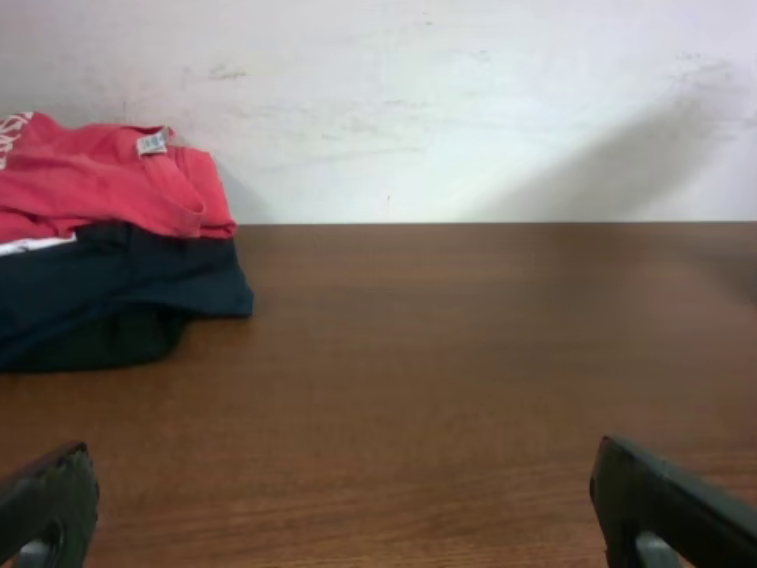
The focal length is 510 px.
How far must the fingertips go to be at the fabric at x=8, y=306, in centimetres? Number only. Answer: 34.4
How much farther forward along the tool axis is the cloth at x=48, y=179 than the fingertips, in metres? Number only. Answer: 0.317
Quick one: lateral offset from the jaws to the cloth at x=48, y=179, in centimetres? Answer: 23.2 left
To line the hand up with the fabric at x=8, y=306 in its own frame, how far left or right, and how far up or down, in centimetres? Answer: 23.3 left, 9.5 down
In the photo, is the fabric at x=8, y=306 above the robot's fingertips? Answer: yes
